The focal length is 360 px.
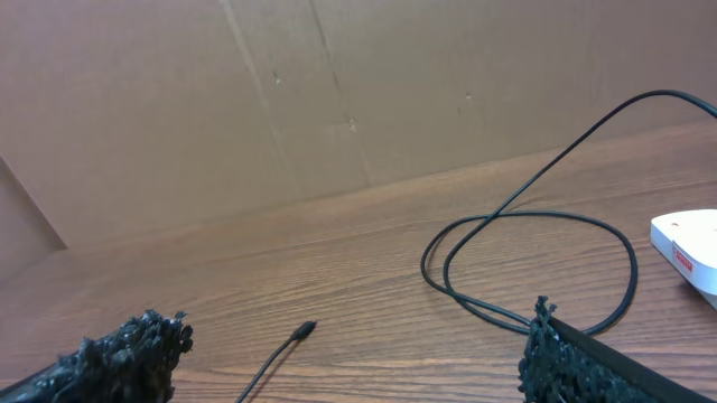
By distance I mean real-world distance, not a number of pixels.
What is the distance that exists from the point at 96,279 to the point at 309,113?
51.2 cm

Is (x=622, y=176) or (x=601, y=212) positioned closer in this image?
(x=601, y=212)

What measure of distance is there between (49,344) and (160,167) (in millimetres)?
356

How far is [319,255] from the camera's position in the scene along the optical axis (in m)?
0.505

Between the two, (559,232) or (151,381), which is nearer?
(151,381)

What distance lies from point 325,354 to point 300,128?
41.2 cm

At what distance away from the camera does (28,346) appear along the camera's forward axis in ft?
1.758

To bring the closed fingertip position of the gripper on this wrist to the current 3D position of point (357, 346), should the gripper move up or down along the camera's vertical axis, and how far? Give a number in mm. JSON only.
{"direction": "down", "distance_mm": 102}

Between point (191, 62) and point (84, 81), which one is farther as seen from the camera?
point (84, 81)

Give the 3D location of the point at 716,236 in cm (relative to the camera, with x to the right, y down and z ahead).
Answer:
(26.0, 2.7, 25.9)

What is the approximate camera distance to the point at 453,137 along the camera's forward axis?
0.596 meters

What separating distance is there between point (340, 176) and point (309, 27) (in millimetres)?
253

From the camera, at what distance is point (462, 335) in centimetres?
31.3

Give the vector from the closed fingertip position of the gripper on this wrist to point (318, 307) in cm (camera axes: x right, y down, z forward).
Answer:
(-4.1, 8.6, 31.3)

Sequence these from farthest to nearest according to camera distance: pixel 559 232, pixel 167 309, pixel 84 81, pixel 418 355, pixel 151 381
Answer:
pixel 84 81 > pixel 167 309 > pixel 559 232 > pixel 418 355 > pixel 151 381

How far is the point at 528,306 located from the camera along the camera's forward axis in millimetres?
317

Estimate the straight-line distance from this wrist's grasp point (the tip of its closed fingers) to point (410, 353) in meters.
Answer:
0.244

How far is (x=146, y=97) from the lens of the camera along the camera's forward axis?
2.226 ft

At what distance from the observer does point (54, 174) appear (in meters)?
0.811

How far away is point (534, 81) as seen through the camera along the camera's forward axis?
534 millimetres

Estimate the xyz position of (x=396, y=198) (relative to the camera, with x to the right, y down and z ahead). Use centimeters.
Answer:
(6.6, -0.1, 58.7)

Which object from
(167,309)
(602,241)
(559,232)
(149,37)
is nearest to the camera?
(602,241)

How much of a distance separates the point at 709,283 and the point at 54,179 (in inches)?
43.01

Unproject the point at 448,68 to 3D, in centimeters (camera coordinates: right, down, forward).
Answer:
(14.2, -19.9, 55.1)

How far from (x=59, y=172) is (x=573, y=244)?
99.2cm

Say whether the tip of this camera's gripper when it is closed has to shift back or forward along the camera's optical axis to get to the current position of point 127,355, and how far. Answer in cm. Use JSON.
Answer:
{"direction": "back", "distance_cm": 2.2}

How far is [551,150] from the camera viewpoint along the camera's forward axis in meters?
0.564
